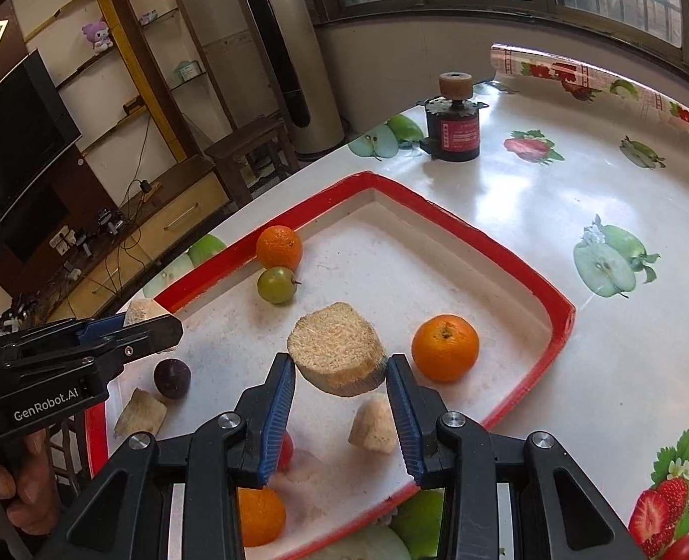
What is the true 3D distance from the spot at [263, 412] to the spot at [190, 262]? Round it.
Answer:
22 cm
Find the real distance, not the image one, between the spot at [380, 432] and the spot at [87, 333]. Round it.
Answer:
18 cm
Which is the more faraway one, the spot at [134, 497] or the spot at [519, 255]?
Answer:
The spot at [519, 255]
